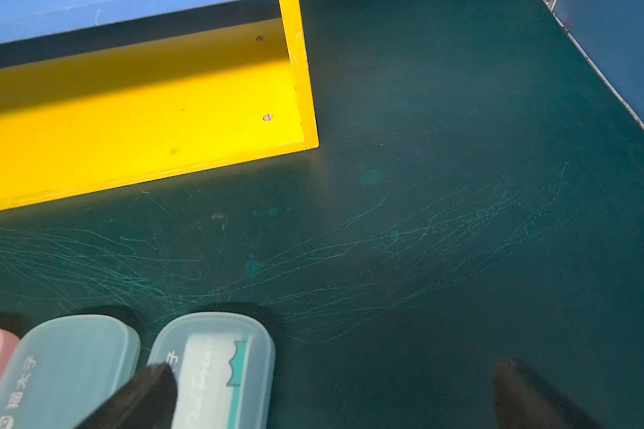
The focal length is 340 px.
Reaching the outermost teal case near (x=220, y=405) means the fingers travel 62 mm left, 101 mm down and 60 mm forward.
